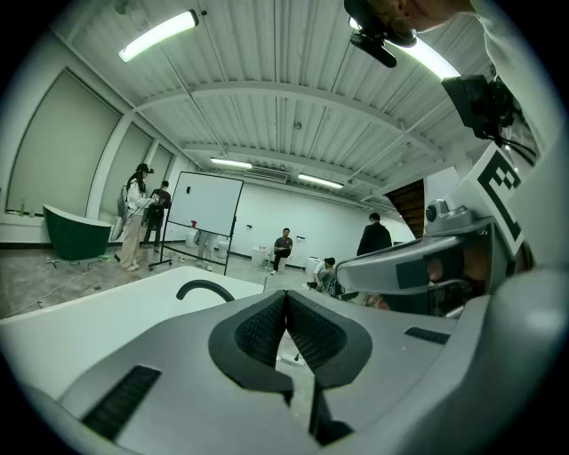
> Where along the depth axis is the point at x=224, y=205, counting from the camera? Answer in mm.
Roughly 2383 millimetres from the viewpoint.
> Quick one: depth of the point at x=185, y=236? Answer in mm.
It's about 4213 millimetres away.
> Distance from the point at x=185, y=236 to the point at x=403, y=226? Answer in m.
About 9.473 metres.
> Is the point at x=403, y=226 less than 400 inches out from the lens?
yes
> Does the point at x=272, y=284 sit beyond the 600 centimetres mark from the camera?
no
